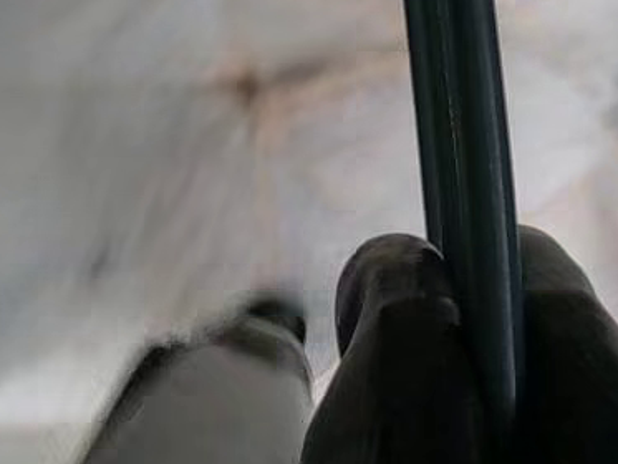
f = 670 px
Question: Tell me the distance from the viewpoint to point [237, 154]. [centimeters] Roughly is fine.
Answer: 62

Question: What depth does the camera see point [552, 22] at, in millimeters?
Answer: 620

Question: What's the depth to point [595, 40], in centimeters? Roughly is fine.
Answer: 62

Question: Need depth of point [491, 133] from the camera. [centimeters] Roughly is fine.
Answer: 7

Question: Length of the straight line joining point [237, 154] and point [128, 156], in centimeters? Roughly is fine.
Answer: 10

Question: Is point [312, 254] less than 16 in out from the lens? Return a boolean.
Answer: false

